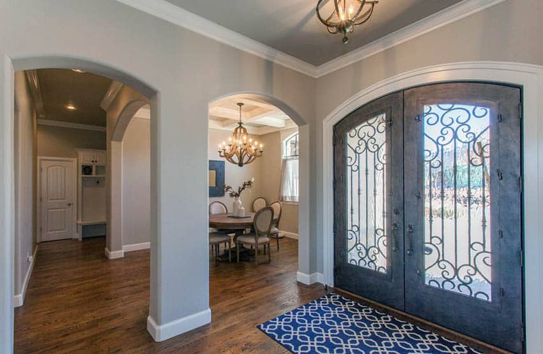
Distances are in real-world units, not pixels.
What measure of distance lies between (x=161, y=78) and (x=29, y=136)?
331 centimetres

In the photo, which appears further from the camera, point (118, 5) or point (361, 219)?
point (361, 219)

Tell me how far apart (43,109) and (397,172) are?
7.25 metres

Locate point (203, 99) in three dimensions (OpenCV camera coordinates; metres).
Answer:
(-0.71, -0.81, 2.75)

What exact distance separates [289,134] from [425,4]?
4867 millimetres

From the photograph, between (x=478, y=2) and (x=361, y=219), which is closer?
(x=478, y=2)

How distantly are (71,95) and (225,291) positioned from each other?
15.4ft

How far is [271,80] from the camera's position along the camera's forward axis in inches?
132

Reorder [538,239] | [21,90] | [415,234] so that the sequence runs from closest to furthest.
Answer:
[538,239] → [415,234] → [21,90]

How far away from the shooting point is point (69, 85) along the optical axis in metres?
4.56

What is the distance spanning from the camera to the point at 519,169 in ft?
7.18

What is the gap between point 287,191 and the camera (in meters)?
7.14

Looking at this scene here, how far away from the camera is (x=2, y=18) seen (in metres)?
1.79

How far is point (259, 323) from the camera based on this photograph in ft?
8.88

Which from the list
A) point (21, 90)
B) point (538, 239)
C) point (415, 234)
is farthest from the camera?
point (21, 90)

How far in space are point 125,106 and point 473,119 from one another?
448 cm

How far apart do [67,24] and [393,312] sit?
4.03 meters

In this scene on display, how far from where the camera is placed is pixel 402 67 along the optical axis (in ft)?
9.59

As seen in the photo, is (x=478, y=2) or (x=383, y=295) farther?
(x=383, y=295)

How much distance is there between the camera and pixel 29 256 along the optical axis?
4094 millimetres

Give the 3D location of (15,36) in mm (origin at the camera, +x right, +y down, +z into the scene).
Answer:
(-1779, -977, 1836)

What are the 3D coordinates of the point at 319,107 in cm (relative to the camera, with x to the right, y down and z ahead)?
(69, -101, 384)

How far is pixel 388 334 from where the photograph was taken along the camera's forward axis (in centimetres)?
249
